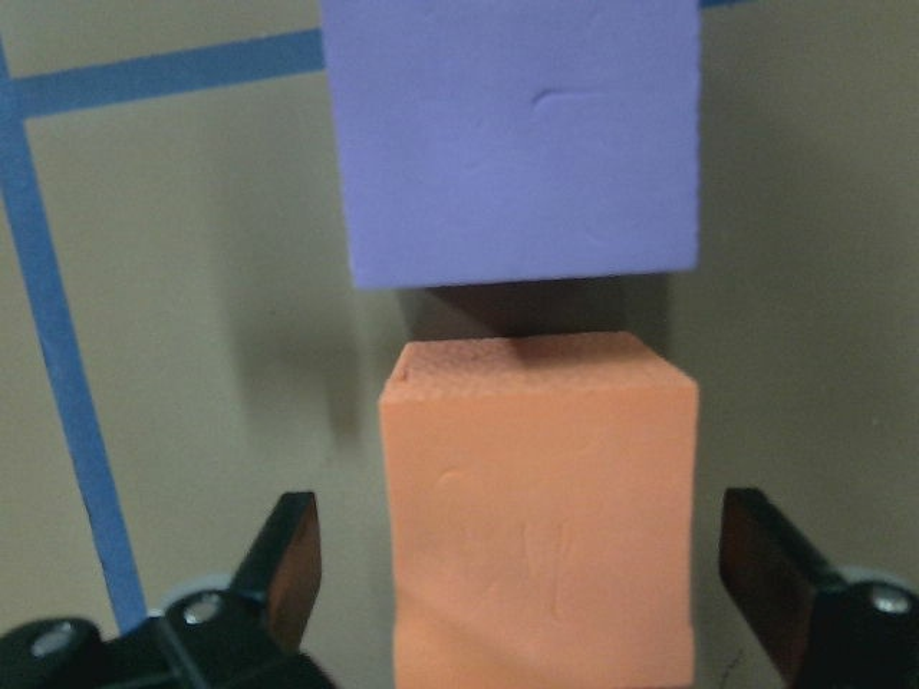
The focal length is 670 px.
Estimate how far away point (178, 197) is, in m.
0.173
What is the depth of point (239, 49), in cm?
16.7
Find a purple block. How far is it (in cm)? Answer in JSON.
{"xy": [519, 137], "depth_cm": 11.2}
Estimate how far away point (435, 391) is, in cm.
12.5
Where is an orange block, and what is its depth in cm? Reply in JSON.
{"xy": [540, 451], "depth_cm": 12.2}
